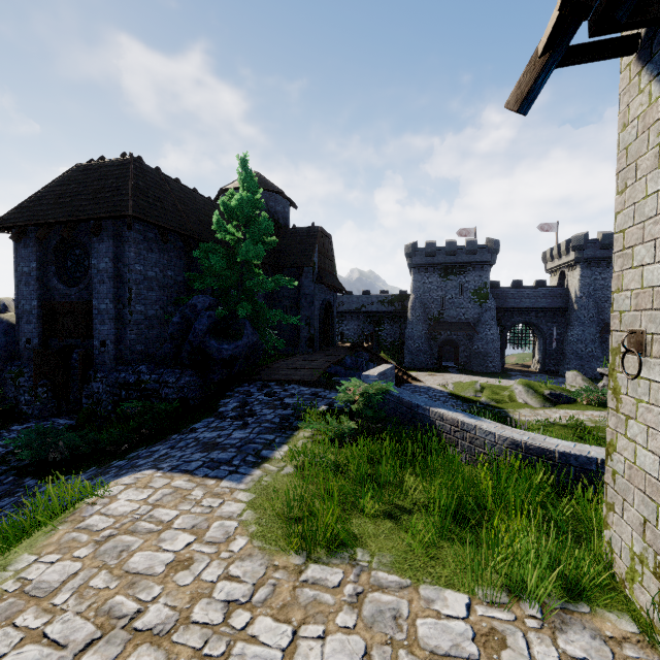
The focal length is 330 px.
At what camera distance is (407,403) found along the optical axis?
725 centimetres

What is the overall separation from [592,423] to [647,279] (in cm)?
1392

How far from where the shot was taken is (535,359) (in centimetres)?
4756

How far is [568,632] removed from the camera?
8.35 feet

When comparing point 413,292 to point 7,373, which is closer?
point 7,373

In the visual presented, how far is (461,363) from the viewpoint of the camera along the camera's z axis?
4409 cm

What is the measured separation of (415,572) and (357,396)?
4.05 m

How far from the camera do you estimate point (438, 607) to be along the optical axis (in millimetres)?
2766

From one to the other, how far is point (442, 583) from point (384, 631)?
2.55ft

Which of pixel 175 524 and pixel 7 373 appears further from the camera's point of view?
pixel 7 373

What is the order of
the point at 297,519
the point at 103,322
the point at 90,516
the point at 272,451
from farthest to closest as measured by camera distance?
the point at 103,322 → the point at 272,451 → the point at 90,516 → the point at 297,519

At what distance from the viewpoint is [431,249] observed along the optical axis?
4388 cm

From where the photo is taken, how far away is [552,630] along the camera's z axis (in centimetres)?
256

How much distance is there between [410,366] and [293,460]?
4147 centimetres

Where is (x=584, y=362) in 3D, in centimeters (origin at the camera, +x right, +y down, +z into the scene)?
(3050, 390, 3959)

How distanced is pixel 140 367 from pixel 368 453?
31.5ft

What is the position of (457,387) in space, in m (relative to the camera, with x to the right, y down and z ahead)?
(7.85, 3.53, 20.33)

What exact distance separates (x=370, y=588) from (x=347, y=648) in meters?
0.59

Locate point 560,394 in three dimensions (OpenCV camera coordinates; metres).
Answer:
(11.57, 3.23, 16.56)

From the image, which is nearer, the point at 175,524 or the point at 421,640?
the point at 421,640

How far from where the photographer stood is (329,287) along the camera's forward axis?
77.7 feet

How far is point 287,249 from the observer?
23.5m

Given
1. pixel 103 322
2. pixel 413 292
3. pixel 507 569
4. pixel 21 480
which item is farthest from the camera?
pixel 413 292
